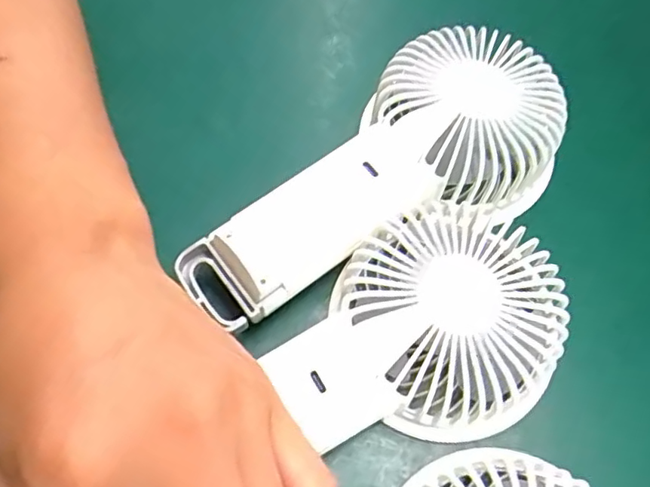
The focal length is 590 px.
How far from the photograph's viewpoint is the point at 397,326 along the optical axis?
203 mm

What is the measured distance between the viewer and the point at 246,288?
22.1 centimetres

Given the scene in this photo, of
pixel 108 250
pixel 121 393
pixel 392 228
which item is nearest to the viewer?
pixel 121 393

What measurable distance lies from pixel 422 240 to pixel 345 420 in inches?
2.68

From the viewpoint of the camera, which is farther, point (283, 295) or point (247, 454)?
point (283, 295)

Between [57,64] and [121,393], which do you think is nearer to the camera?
[121,393]

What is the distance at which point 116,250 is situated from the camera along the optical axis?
0.631 feet

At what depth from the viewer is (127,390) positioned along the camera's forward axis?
0.475ft

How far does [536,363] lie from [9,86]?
20.5cm

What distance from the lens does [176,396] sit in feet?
0.482

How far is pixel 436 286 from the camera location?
204mm

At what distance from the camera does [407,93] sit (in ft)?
0.820

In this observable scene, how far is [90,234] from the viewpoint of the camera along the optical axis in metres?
0.191

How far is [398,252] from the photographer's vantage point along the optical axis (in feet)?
0.688

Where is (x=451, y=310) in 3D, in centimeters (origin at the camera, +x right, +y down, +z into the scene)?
(4.3, 2.3, 20.0)

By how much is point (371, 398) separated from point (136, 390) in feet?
0.284

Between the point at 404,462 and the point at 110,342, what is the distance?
12.3 centimetres

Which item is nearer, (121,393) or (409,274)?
(121,393)

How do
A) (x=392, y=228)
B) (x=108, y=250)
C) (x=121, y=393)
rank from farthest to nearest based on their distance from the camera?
(x=392, y=228)
(x=108, y=250)
(x=121, y=393)

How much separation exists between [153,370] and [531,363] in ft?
0.411

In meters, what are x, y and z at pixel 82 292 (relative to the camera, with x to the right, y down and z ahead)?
(-0.072, 0.014, 0.175)

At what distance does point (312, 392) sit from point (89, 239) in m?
0.090

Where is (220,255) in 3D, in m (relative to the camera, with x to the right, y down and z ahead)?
(-0.040, 0.004, 0.226)
